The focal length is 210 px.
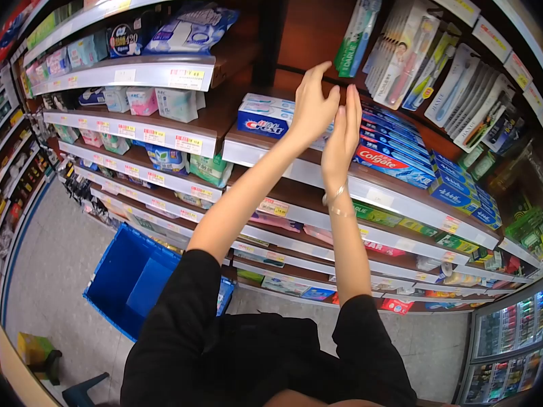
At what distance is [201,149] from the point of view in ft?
1.28

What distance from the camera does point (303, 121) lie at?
26.3cm

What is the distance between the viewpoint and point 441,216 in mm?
376

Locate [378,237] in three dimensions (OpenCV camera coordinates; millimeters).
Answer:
(287, 92, 505)

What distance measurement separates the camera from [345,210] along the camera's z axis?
327 millimetres

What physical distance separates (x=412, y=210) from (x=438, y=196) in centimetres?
9.0

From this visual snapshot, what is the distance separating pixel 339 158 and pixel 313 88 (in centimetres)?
10.6

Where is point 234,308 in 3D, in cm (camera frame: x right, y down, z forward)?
(-25.0, 71.4, 127.9)

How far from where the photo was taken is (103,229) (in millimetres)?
1454

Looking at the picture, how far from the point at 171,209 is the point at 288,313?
114.9 cm

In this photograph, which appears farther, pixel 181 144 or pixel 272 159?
pixel 181 144

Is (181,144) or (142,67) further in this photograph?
(181,144)

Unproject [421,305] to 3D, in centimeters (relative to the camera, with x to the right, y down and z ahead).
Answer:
(119.8, 81.6, 119.7)

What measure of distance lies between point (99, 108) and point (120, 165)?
20.6cm

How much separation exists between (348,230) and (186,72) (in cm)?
37.1

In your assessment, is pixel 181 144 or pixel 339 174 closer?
pixel 339 174

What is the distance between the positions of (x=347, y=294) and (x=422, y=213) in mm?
248

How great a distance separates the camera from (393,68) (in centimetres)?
25.6

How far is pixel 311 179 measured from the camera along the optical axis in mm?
382

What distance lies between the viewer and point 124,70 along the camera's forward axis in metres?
0.26

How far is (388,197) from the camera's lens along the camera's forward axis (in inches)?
15.04
